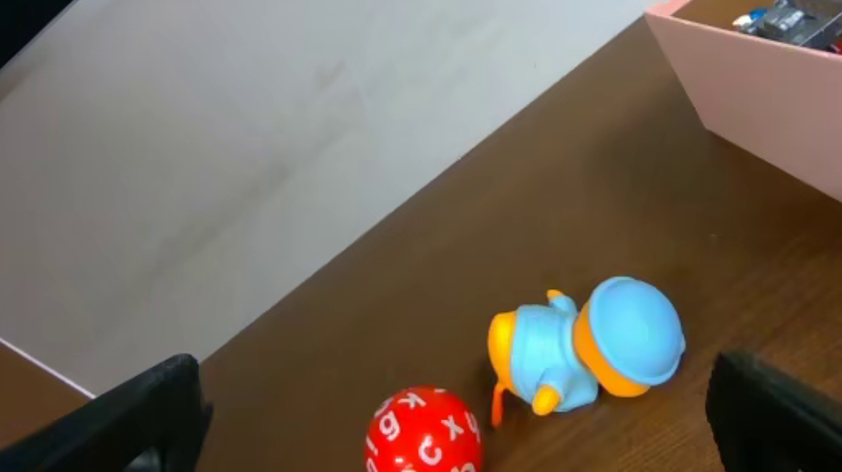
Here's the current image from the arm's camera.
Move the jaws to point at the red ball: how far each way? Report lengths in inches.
0.8 inches to the left and 6.1 inches down
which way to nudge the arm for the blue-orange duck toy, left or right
right
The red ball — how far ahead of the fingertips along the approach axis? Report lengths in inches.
about 4.5 inches
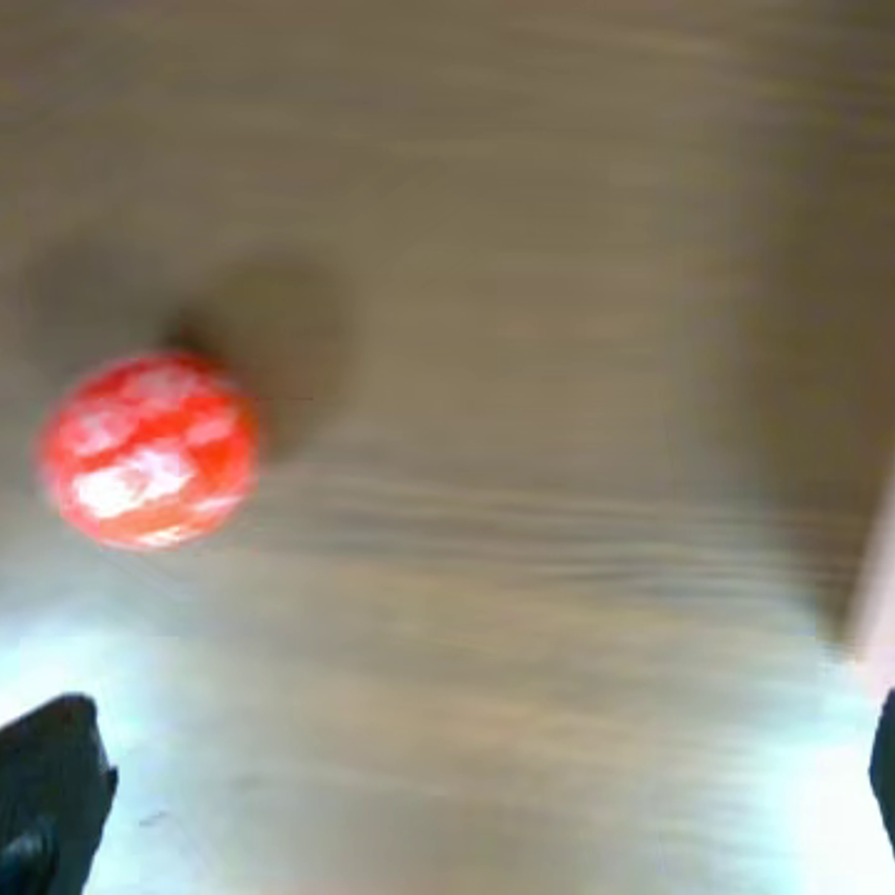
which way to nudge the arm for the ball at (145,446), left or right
left
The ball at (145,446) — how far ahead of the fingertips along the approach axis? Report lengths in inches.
about 5.9 inches
